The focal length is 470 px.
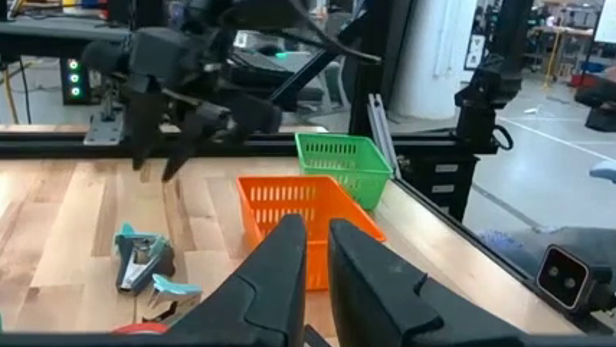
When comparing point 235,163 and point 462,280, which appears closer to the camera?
point 462,280

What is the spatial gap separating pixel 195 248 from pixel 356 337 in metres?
0.403

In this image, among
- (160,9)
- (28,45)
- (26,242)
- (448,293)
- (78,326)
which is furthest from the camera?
(28,45)

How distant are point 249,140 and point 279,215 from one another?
10.25 inches

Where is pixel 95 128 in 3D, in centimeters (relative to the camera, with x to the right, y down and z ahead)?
(-32.1, -6.7, 68.0)

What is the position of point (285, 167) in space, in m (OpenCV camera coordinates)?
(-0.035, -0.009, 0.704)

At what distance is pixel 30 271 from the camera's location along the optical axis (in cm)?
39.2

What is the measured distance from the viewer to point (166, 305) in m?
0.376

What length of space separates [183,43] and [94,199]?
0.883 feet

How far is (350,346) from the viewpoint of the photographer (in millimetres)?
87

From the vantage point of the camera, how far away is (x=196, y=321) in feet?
0.199

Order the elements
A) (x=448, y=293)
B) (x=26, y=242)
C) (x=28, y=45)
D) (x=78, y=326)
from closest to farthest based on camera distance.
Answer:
(x=448, y=293)
(x=78, y=326)
(x=26, y=242)
(x=28, y=45)

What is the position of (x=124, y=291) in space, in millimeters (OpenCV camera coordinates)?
(-155, 99, 385)

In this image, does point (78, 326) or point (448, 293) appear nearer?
point (448, 293)

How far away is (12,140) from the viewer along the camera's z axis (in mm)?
630

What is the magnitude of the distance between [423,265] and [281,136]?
377 mm

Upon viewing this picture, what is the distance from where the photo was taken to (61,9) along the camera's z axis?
3.747 ft

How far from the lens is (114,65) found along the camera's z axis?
0.402m

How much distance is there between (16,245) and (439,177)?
0.691 m

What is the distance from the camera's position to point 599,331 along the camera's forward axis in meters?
0.408

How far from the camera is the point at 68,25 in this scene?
3.149 ft

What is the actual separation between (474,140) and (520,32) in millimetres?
202

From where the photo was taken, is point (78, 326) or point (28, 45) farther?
point (28, 45)
